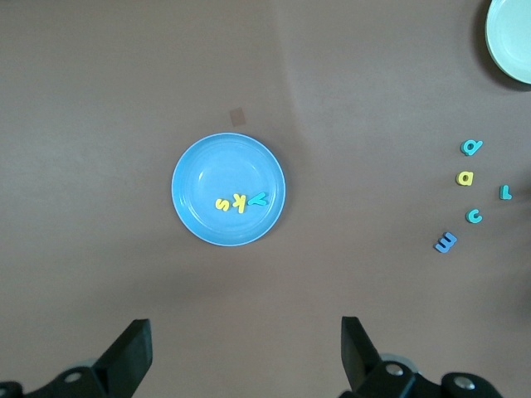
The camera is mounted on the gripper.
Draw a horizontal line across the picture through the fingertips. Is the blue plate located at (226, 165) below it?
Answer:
no
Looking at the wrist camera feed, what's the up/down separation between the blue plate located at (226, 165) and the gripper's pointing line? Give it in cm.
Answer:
9.2 centimeters up
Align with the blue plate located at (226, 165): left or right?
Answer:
left
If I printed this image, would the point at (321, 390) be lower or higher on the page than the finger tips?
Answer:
lower
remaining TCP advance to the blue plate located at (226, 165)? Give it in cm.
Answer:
roughly 42.0 centimeters
